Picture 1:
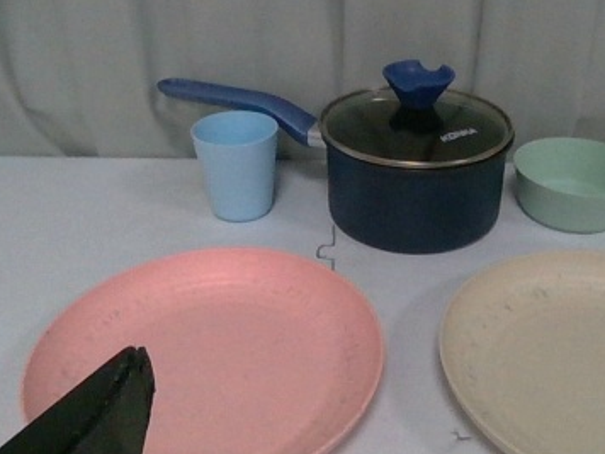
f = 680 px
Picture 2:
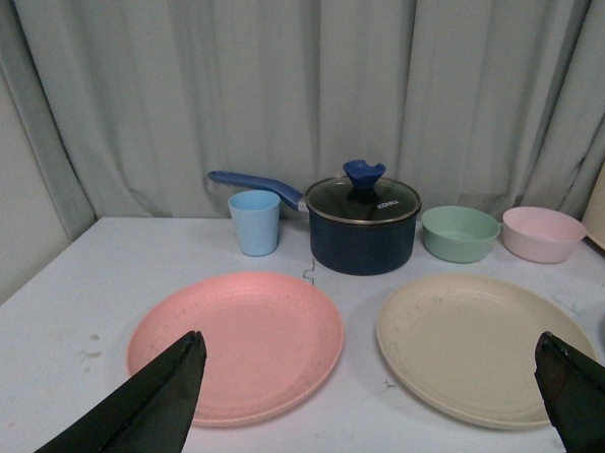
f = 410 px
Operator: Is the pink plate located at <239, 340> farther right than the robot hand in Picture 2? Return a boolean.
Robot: false
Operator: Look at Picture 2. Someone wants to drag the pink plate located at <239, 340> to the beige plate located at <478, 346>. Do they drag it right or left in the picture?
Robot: right
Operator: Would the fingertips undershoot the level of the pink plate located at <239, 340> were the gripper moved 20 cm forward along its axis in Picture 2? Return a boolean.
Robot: true
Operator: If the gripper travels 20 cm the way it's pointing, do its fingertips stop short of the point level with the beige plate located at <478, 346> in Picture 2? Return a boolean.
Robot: true
